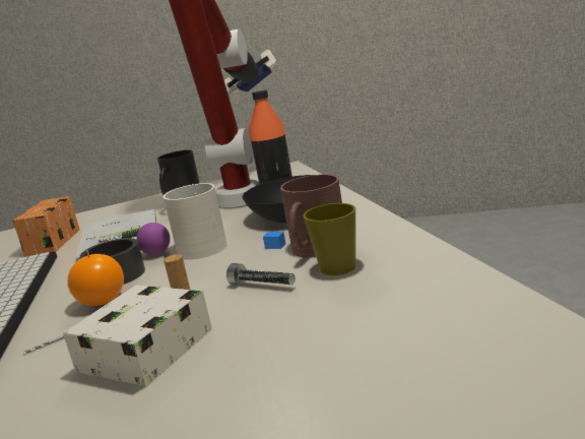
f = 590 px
Give the depth of the spot at (131, 335) relative to the camera.
(A) 24.7 in
(B) 8.5 in
(C) 14.5 in
(D) 42.0 in
=> (A)
How far off is the block at (274, 240) from whoever took this picture?
(A) 37.1 in
(B) 19.8 in
(C) 129.7 in
(D) 69.3 in
=> (A)
Nearer to camera: the spot at (160, 178), or the bolt at (242, 275)?
(A) the bolt at (242, 275)
(B) the spot at (160, 178)
=> (A)
